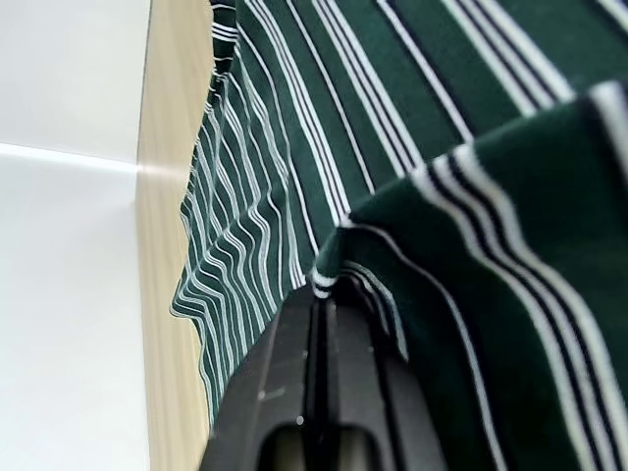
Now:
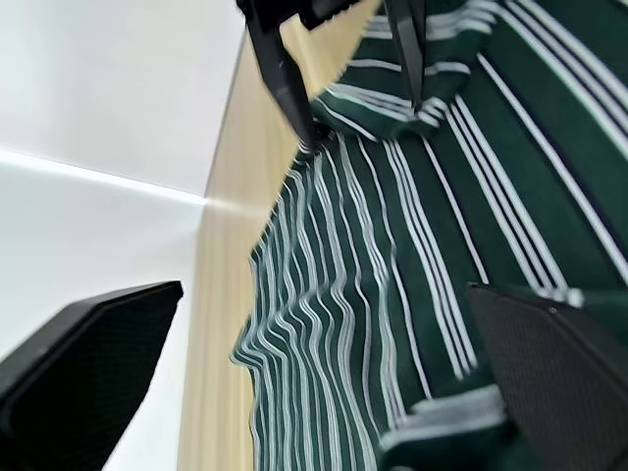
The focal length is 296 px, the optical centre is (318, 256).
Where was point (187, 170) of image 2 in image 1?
[113, 138]
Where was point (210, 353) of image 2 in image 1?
[161, 321]
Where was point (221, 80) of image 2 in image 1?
[135, 31]
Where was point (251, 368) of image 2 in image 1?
[195, 319]
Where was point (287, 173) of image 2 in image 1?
[205, 108]
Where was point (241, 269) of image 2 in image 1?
[178, 227]
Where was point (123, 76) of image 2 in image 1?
[22, 34]
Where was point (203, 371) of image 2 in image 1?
[158, 340]
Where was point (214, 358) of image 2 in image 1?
[165, 324]
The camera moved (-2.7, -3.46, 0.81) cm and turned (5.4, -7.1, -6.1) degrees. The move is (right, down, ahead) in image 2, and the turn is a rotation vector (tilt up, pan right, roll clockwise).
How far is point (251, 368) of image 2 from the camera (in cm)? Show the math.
Same point in image 1: (195, 319)
Lens distortion: small
With the camera's turn undone = (195, 319) rotated by (-5.4, 7.1, 6.1) degrees = (227, 334)
Shift in y = 334 − 368 = -34 px
Pixels from centre = 334 − 256 = 78 px
Depth = (focal length × move down − pixels from centre × move ahead) / shift = (296 × (-3.46) − 78 × 0.81) / (-34) = (-1024.16 − 63.18) / (-34) = -1087.34 / (-34) = 32.0 cm
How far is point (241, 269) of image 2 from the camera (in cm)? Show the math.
Same point in image 1: (178, 227)
Lens distortion: small
With the camera's turn undone = (178, 227) rotated by (-5.4, 7.1, 6.1) degrees = (223, 244)
Shift in y = 244 − 269 = -25 px
Pixels from centre = 244 − 256 = -12 px
Depth = (focal length × move down − pixels from centre × move ahead) / shift = (296 × (-3.46) − (-12) × 0.81) / (-25) = (-1024.16 − (-9.72)) / (-25) = -1014.44 / (-25) = 40.6 cm
